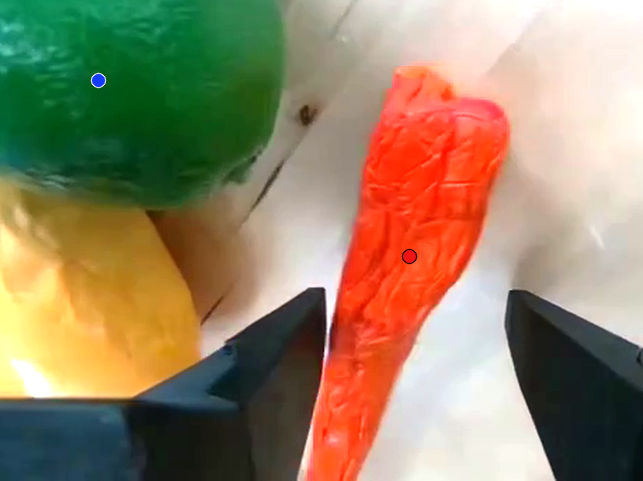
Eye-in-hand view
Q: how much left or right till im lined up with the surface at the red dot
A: 0.2 inches to the left
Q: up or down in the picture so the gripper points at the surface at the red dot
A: Up
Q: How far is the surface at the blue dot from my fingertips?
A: 3.1 inches
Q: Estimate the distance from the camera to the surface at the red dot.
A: 3.7 inches
